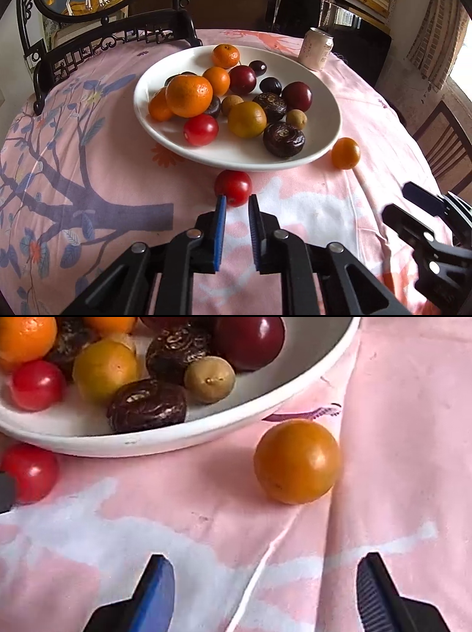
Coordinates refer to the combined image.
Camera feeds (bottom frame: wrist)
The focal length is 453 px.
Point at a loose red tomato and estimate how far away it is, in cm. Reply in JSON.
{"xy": [32, 471], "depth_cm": 19.9}
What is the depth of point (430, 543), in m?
0.178
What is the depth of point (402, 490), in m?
0.199
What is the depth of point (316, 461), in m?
0.183
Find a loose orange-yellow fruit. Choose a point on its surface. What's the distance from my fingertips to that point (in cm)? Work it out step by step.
Where the fingertips would meet: pixel (272, 575), depth: about 12.9 cm
Loose orange-yellow fruit: pixel (296, 461), depth: about 18.3 cm
Forward = object depth - fingertip depth = 18.3 - 12.9 = 5.4 cm
Right of the fingertips: about 1.0 cm
Down from the fingertips: about -3.2 cm
Total distance = sqrt(forward^2 + right^2 + down^2) = sqrt(5.4^2 + 1.0^2 + (-3.2)^2) = 6.4 cm
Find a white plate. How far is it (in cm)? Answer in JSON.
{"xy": [318, 323], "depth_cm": 27.5}
